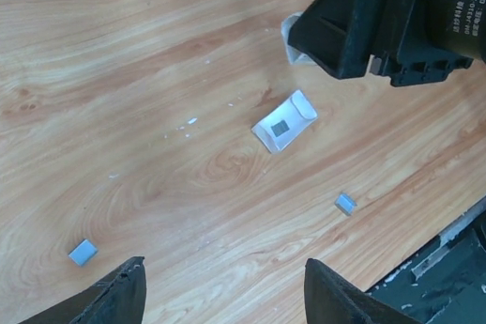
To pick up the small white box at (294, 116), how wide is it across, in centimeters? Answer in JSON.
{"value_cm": 2.9}
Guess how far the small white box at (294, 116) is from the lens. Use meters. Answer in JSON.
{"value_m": 0.359}
